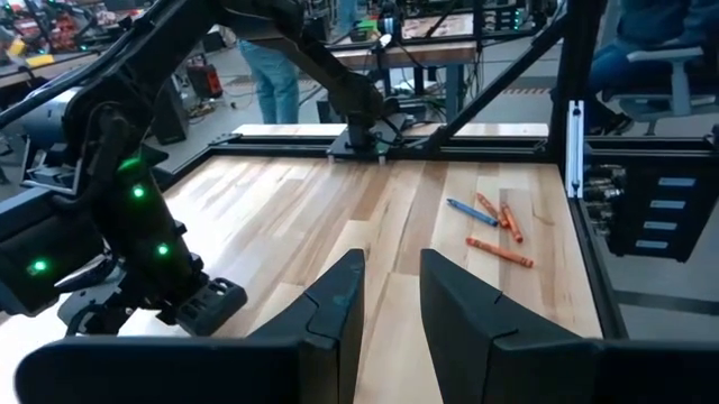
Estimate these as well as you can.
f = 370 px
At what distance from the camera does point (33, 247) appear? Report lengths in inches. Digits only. 9.7
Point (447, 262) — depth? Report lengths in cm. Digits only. 9.5
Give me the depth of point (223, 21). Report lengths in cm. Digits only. 37.2
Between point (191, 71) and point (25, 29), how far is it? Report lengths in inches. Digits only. 63.7
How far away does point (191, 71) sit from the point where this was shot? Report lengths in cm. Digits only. 459.8
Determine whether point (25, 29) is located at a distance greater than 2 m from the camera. Yes.
